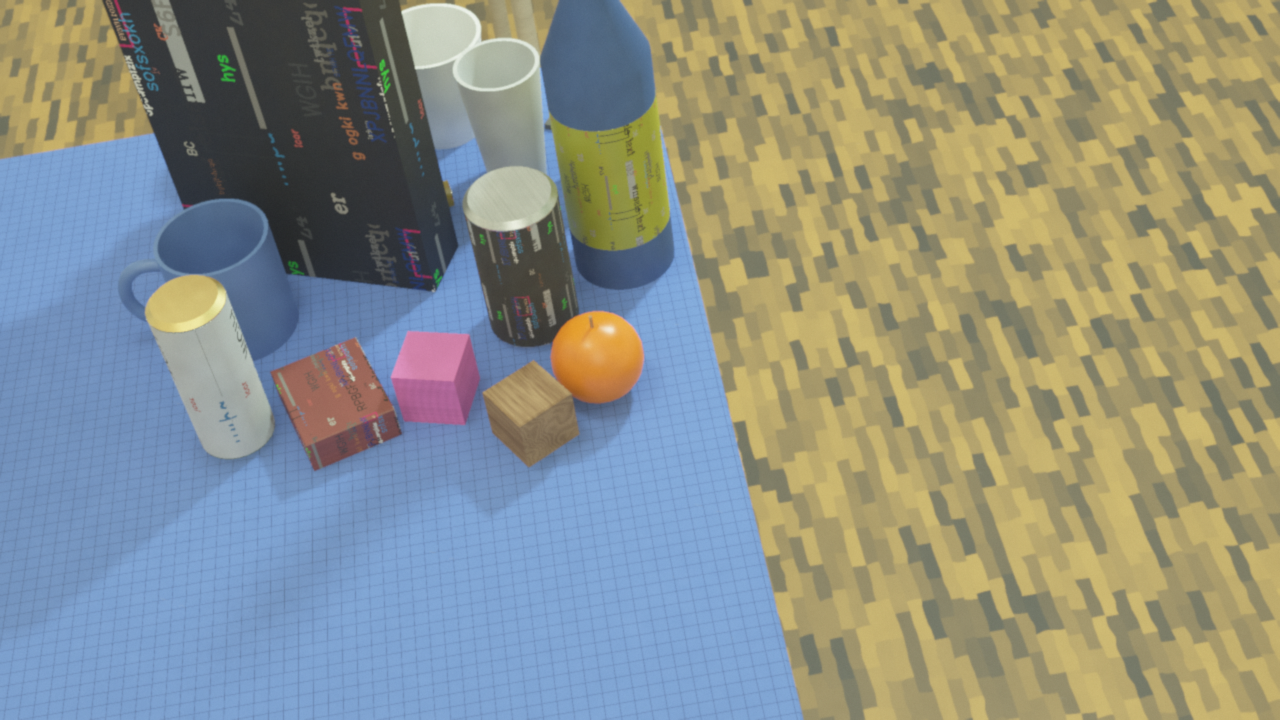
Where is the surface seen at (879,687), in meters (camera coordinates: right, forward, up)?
(0.277, 1.976, -0.379)

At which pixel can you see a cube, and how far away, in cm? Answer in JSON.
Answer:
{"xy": [436, 377], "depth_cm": 116.3}

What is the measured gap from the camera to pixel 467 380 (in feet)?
3.90

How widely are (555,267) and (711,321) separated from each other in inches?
48.74

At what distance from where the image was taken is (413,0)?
120.29 inches

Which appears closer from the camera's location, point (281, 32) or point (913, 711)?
point (281, 32)

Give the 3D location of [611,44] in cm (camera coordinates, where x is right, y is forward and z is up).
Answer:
(-1.9, 112.7, 20.8)

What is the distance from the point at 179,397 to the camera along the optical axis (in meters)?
1.24

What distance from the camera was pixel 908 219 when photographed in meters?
2.52

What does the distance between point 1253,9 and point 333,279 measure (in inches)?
78.41

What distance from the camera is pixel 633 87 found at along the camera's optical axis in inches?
45.14

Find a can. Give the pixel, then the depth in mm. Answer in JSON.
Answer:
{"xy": [211, 365], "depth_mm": 1121}

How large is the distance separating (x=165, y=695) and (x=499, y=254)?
1.180 feet

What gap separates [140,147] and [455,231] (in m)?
0.31

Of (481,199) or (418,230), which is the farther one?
(418,230)

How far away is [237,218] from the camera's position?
4.125ft

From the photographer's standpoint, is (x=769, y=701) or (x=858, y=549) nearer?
(x=769, y=701)

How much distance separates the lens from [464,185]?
4.500 feet

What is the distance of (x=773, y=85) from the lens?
277.7cm
